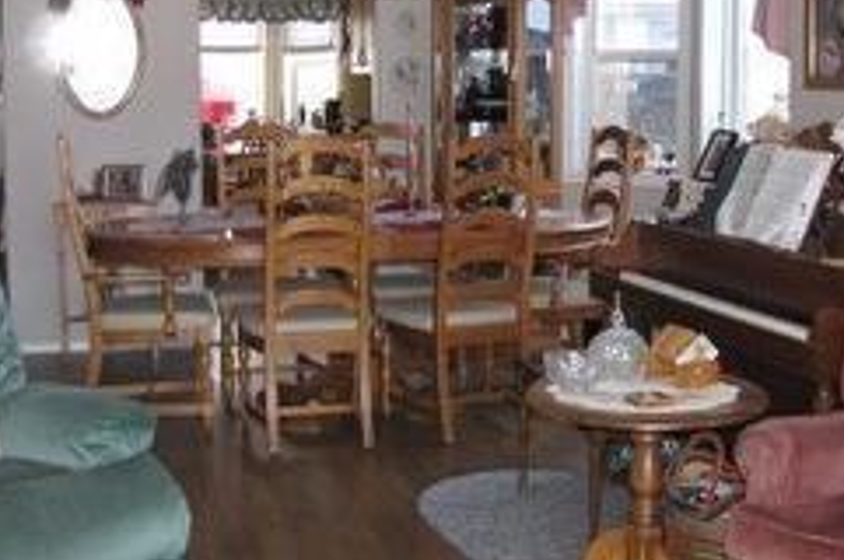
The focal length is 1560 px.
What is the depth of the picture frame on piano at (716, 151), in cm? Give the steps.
Edge pixels: (731, 129), (697, 180)
Physical span: about 22.7 cm
Apparent span = sqrt((731 - 697)^2 + (180 - 129)^2) = 61 px
Depth = focal length * physical span / apparent span = 1560 * 22.7 / 61 = 580.5 cm
